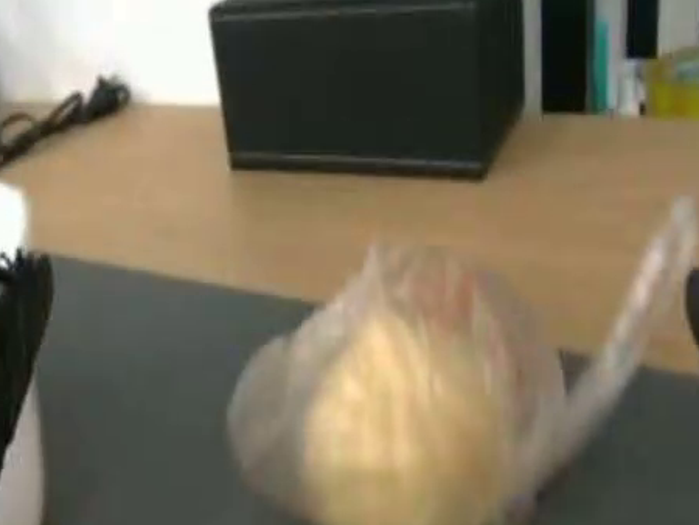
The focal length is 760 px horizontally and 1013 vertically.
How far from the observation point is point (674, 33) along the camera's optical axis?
5.079 feet

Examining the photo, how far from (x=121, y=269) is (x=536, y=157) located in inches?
11.15

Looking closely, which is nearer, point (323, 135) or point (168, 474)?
point (168, 474)

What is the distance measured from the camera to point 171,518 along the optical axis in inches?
11.94

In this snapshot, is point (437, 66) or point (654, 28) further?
point (654, 28)

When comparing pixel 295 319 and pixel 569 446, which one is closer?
pixel 569 446

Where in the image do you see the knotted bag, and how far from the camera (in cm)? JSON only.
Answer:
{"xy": [410, 423], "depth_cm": 25.1}

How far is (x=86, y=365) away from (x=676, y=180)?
0.356 m

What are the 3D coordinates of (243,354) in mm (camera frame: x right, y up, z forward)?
(-55, -36, 386)

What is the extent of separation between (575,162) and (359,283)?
0.907 ft

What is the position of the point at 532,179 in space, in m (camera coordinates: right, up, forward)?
(0.118, 0.040, 0.501)

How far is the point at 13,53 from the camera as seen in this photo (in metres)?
0.844

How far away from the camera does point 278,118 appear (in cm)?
55.9

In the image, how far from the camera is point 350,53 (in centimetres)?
51.9

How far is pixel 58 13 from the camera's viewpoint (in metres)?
0.795

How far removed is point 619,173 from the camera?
1.610 ft

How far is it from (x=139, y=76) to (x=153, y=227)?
0.955ft

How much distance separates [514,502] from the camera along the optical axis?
268 millimetres
